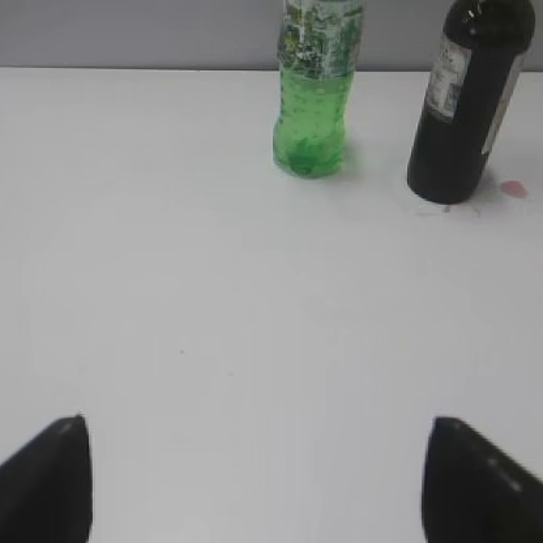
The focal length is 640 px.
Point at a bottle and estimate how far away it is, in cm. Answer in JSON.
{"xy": [486, 38], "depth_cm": 43.6}
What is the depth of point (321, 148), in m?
0.540
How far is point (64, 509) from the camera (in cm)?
10.4
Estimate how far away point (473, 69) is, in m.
0.451
